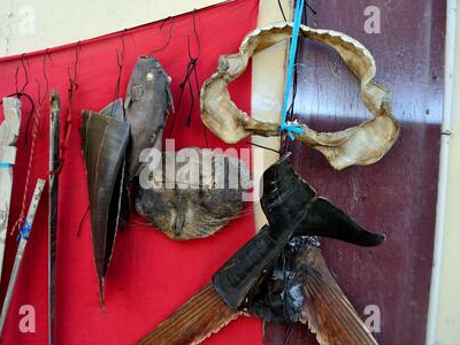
how far is it the brown fur pelt near (192, 192) to the dark triangular object near (104, 182) Answer: approximately 0.7 feet
Longest visible extent of the curved bone near (327, 144)? Answer: approximately 1.6 feet
Could a parallel gripper set to 1.6 feet close around the brown fur pelt near (192, 192)? Answer: yes
What's the physical length of the dark triangular object near (104, 182)? Answer: approximately 1.6 feet
